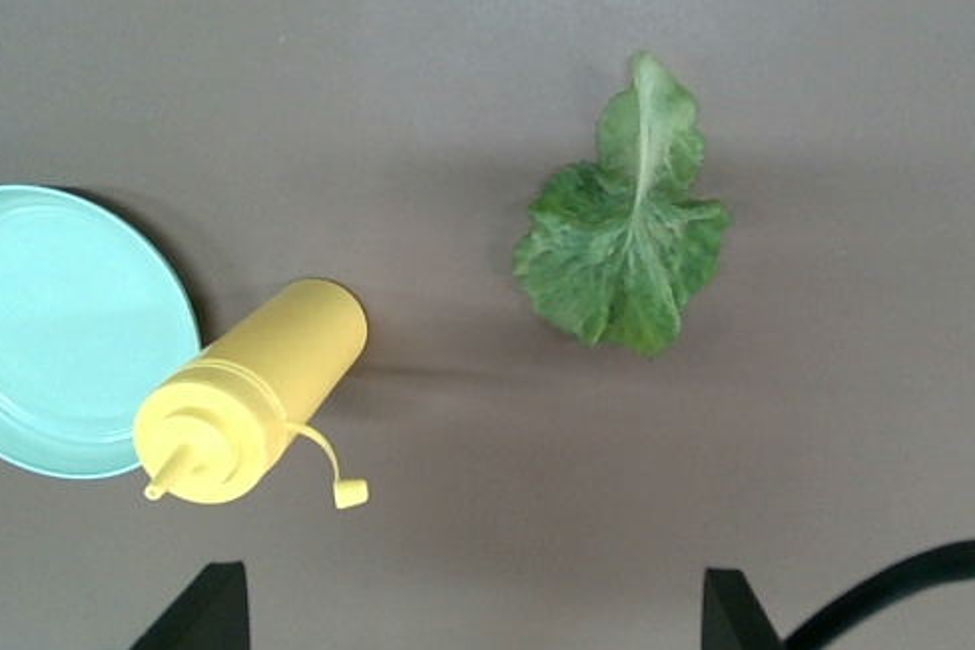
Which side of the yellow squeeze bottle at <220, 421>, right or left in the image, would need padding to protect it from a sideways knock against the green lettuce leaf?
Right.
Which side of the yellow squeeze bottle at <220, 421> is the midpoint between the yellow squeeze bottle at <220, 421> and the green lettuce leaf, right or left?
Right.
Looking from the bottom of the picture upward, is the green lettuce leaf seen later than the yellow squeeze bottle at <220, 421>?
Yes.
